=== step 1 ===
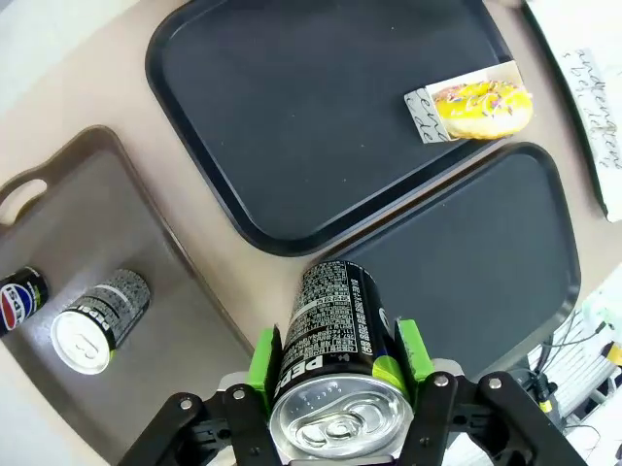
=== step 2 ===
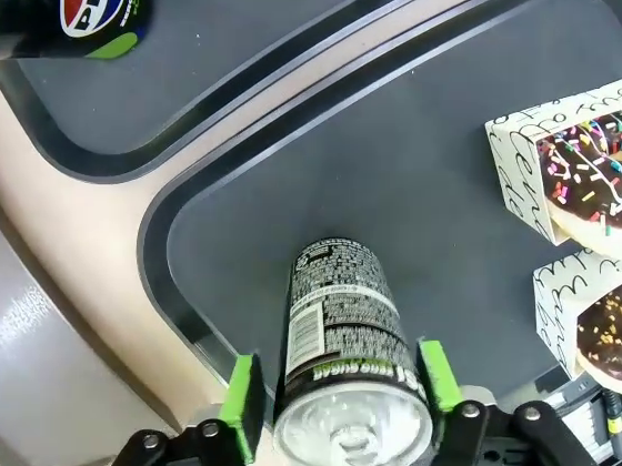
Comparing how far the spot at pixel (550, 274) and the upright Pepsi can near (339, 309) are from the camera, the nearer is the upright Pepsi can near (339, 309).
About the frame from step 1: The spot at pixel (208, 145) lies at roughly 12.0 in from the camera.
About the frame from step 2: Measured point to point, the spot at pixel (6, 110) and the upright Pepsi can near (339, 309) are 9.0 in apart.
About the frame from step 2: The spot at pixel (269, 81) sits 7.4 in from the camera.
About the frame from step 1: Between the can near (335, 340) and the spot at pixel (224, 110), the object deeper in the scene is the spot at pixel (224, 110).
